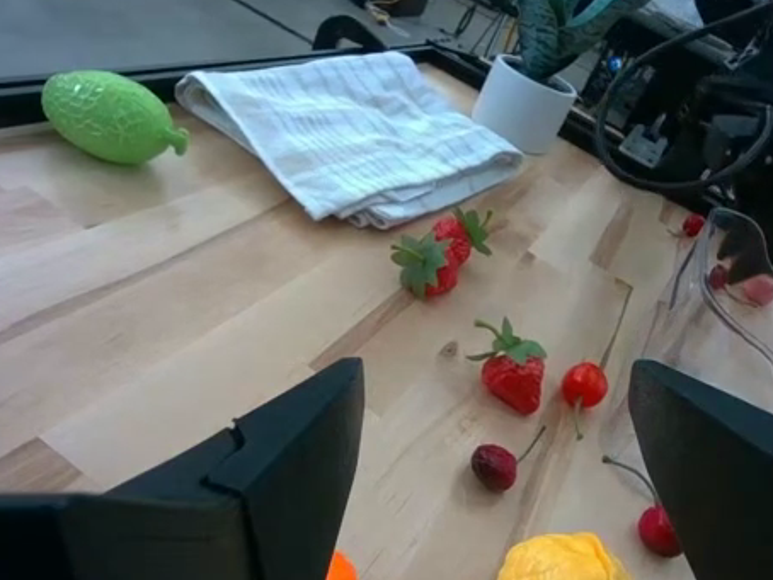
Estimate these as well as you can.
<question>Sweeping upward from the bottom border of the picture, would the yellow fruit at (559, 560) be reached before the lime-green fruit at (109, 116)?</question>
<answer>yes</answer>
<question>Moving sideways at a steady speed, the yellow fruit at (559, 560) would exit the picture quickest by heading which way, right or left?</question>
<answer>right</answer>
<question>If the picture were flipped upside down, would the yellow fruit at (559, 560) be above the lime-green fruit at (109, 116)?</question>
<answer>yes</answer>
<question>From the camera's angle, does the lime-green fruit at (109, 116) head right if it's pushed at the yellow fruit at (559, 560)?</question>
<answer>yes</answer>
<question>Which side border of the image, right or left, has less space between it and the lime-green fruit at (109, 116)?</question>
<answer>left</answer>
